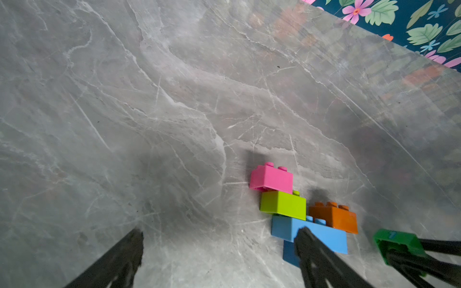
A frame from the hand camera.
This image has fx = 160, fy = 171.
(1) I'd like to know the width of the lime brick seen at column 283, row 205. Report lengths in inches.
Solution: 0.8 inches
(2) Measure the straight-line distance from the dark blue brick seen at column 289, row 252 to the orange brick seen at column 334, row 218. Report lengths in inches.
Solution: 2.2 inches
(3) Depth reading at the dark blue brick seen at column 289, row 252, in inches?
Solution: 6.3 inches
